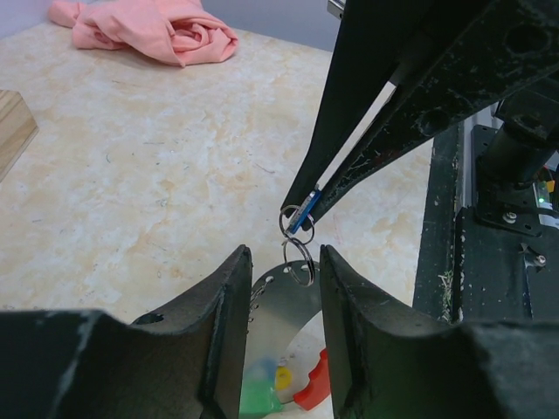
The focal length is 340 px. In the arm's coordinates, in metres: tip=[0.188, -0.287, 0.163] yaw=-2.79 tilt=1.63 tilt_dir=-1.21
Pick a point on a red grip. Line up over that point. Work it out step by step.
Red grip: pixel (311, 396)
Spot straight below the gripper: (282, 295)
Offset right in the image ≈ 0.023 m
Offset up in the image ≈ -0.022 m
Image right, in the arm's axes = (cos(yaw), sin(yaw)) = (cos(-2.79), sin(-2.79)) = (-0.939, -0.344)
Image up, in the arm's axes = (-sin(yaw), cos(yaw)) = (0.344, -0.939)
Move = offset right * image right + offset up * image up = 0.023 * (-0.939, -0.344) + (-0.022) * (0.344, -0.939) = (-0.029, 0.013) m
New position = tip + move = (0.188, -0.287) + (-0.029, 0.013) = (0.159, -0.274) m
Distance to move = sqrt((-0.029)^2 + 0.013^2) = 0.032 m
Lined up already (within 0.02 m)? 0.032 >= 0.02, so no
